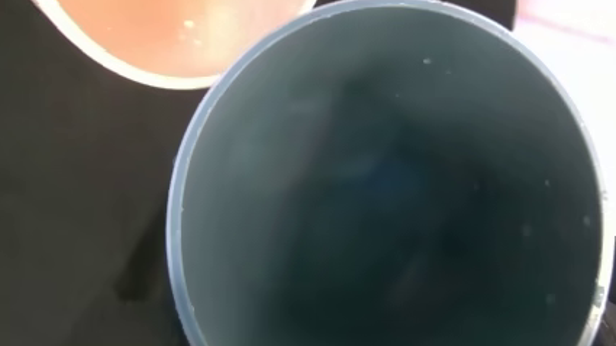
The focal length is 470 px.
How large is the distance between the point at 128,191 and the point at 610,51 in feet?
1.421

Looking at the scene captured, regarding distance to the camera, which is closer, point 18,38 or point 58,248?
point 18,38

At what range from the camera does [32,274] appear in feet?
0.759

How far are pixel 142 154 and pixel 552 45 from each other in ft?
1.314

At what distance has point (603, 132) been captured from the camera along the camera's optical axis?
43.0 cm

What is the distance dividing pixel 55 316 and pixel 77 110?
0.379 ft

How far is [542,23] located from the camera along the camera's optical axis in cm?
44.8

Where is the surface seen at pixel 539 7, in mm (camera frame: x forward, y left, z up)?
(443, -224, 160)

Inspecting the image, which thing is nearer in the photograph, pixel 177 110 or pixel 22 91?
pixel 22 91

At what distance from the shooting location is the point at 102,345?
0.106 metres

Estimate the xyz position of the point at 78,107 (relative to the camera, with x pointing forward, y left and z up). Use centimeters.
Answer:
(20.9, 9.9, 2.8)

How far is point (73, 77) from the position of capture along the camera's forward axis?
0.202m

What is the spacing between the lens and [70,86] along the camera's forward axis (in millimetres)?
202

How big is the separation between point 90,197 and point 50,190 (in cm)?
2.0

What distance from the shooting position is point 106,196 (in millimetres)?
239

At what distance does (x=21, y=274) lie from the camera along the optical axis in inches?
8.95

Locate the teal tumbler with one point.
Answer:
[386, 216]
